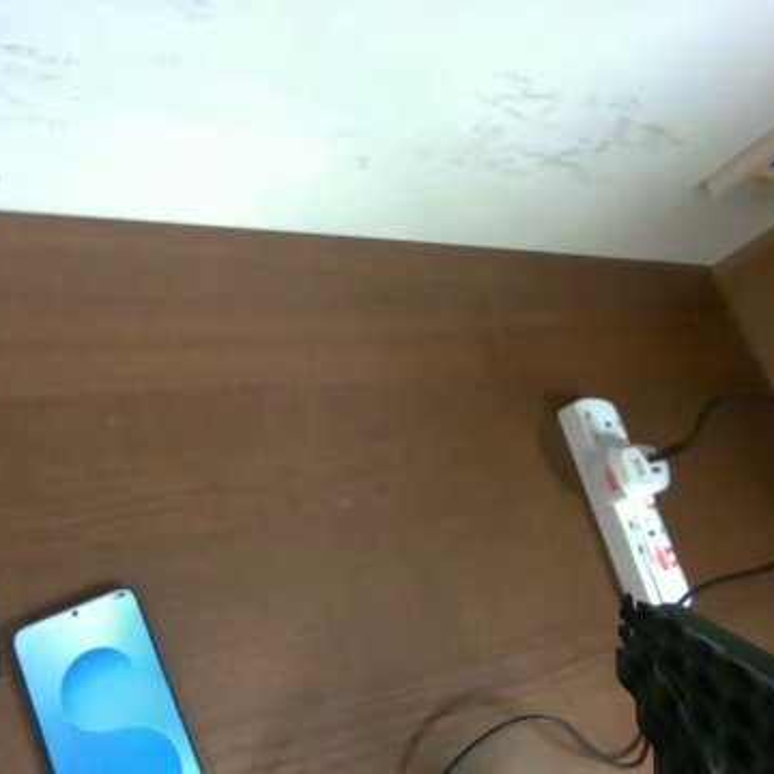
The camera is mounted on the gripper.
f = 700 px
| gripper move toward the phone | Left: 5 inches; down: 11 inches; forward: 8 inches. |
